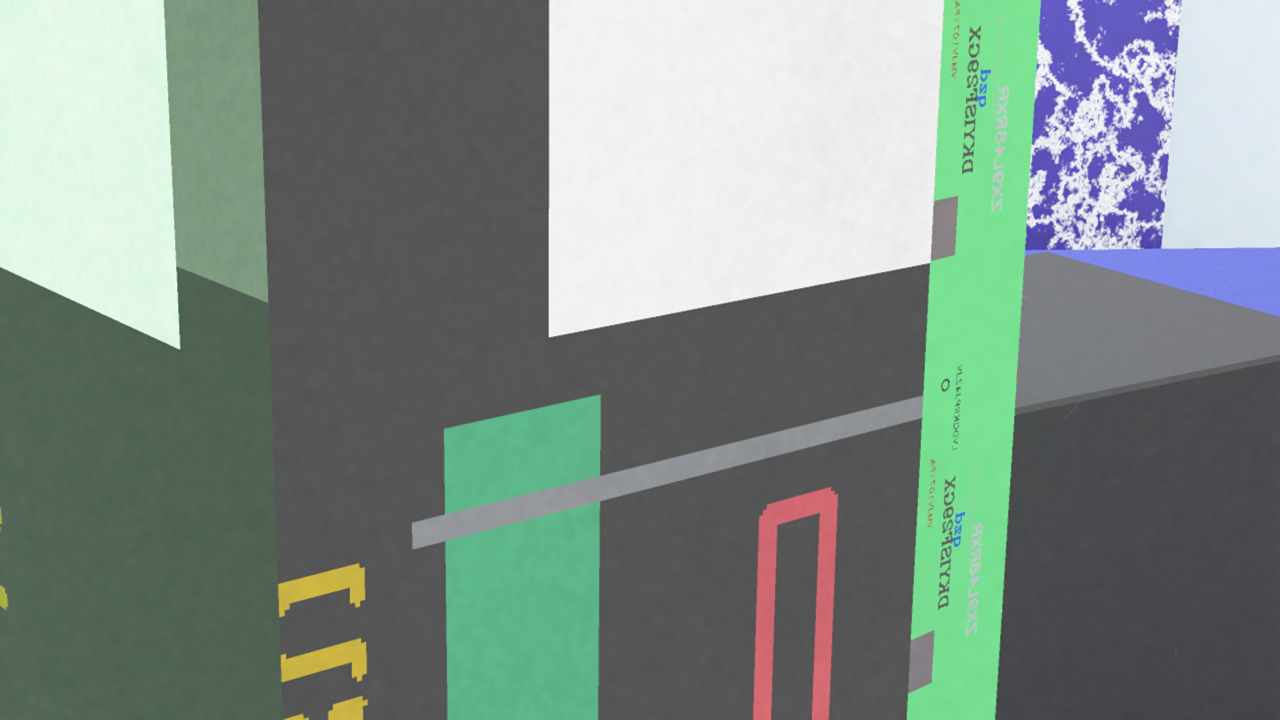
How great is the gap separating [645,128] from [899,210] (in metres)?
0.025

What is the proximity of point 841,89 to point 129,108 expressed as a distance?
48 mm

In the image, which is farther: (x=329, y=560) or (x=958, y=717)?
(x=958, y=717)

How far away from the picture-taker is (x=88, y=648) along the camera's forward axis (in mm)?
152

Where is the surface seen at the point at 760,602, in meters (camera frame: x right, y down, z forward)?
(0.009, 0.018, 0.155)

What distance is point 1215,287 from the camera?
704 mm

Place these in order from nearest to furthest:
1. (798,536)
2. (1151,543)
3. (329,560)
1. (329,560)
2. (798,536)
3. (1151,543)

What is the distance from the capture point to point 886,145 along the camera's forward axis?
0.152 m

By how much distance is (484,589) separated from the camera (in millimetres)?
138

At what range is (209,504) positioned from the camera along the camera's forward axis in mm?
133

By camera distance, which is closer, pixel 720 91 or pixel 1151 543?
pixel 720 91

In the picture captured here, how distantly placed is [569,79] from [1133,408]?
0.744 ft

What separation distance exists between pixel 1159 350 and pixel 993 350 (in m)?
0.099

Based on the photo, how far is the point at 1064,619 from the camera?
346 millimetres

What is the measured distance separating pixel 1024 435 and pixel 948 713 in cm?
6.3

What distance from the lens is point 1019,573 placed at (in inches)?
13.28

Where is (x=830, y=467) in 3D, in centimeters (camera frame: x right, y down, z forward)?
(1.4, 0.8, 15.6)

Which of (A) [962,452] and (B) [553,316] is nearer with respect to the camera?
(B) [553,316]

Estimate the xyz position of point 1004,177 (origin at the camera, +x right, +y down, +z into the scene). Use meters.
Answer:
(0.045, -0.023, 0.266)

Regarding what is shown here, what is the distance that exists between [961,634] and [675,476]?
0.143 meters

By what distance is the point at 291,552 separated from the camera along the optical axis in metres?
0.128

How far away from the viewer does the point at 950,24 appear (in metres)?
0.252

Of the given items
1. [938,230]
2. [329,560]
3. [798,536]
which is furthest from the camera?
[938,230]
